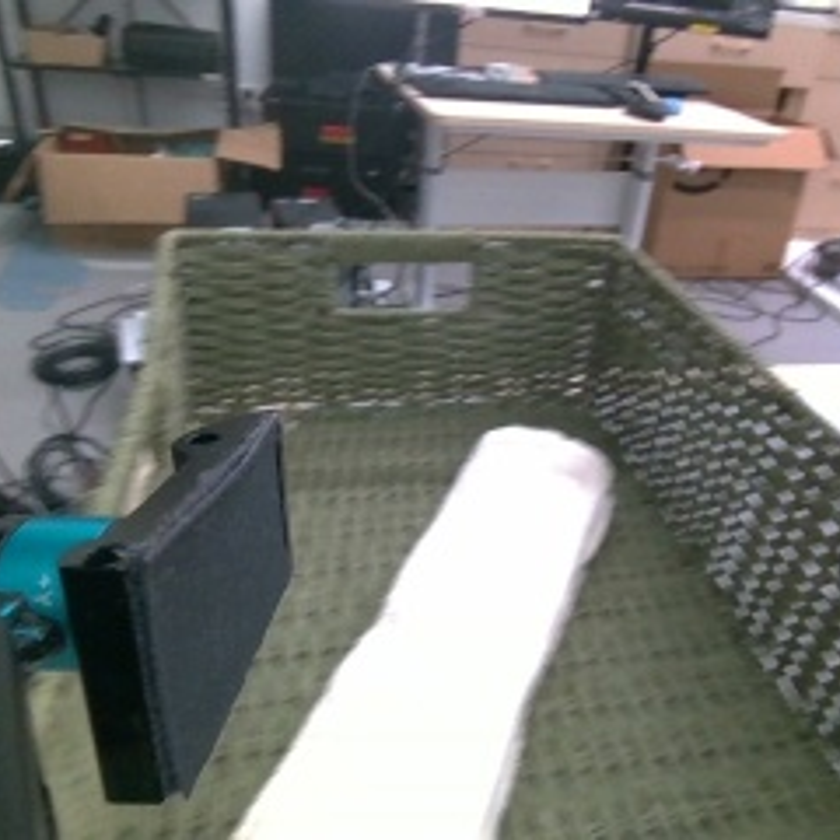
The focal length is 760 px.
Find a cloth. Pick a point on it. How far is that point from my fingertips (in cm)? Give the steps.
Where the fingertips would meet: at (558, 470), depth ≈ 11.4 cm
Cloth: at (467, 645), depth ≈ 30.9 cm
Forward = object depth − fingertip depth = 30.9 − 11.4 = 19.5 cm
Right of the fingertips ≈ -2.1 cm
Down from the fingertips ≈ 8.4 cm
Straight-line distance = √(forward² + right² + down²) = √(19.5² + (-2.1)² + 8.4²) = 21.3 cm
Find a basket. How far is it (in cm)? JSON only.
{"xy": [397, 334], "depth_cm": 45.9}
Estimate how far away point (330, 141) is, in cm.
264.5
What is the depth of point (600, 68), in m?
2.523
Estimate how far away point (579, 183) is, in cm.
205.5
